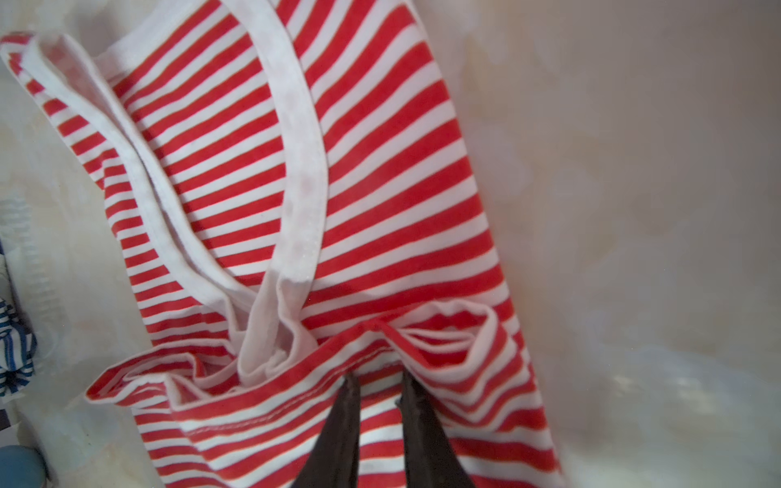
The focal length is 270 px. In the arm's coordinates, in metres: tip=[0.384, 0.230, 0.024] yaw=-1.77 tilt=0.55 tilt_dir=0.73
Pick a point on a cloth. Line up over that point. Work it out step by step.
Cloth: at (258, 127)
Where the gripper would land: (379, 386)
Gap right in the image ≈ -0.051 m
Gap up in the image ≈ 0.086 m
Image right, in the arm's axes = (cos(yaw), sin(yaw)) = (cos(-1.77), sin(-1.77)) = (-0.198, -0.980)
Image up, in the arm's axes = (-sin(yaw), cos(yaw)) = (0.980, -0.198)
Move = gap right × image right + gap up × image up = -0.051 × (-0.198, -0.980) + 0.086 × (0.980, -0.198) = (0.094, 0.033) m
Goal = tip + move = (0.384, 0.230) + (0.094, 0.033) = (0.478, 0.263) m
Distance to move = √(0.094² + 0.033²) = 0.100 m
Lined up already (within 0.02 m)? 0.100 ≥ 0.02, so no
